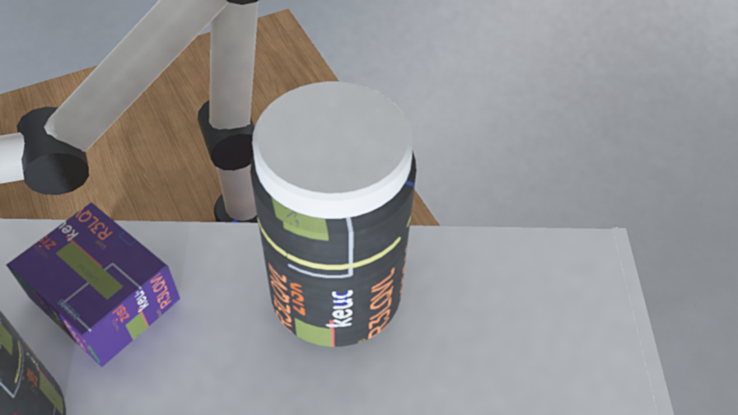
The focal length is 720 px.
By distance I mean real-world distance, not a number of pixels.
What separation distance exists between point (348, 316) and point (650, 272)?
1.673m

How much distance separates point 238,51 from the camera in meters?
0.825

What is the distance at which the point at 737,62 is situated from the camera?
2.341 metres

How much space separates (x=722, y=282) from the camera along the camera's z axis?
183.6 centimetres

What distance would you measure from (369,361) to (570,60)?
2.129 meters

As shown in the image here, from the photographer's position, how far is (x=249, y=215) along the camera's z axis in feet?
3.504

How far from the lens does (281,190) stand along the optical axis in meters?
0.282

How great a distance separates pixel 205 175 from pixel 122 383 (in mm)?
828

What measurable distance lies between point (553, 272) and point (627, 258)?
45 mm

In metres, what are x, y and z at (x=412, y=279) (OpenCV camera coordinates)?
(0.024, 0.040, 0.404)

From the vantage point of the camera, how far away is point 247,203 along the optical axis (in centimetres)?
104.5

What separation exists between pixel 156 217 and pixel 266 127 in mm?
869

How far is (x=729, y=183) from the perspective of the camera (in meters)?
2.034

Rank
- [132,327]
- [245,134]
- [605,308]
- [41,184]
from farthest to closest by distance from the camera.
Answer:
[245,134]
[41,184]
[605,308]
[132,327]

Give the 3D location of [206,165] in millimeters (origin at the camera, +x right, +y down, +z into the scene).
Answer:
(-266, -69, 1181)

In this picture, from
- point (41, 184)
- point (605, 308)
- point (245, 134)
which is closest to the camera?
point (605, 308)

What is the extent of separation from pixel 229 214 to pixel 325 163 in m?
0.810

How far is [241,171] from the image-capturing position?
0.987 meters

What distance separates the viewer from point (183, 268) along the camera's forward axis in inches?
15.92

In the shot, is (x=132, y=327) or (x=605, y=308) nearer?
(x=132, y=327)

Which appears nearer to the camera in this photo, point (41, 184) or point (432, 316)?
point (432, 316)

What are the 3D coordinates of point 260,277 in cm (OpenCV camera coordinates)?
(-6.0, 3.9, 40.2)

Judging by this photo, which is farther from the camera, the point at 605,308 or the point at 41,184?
the point at 41,184
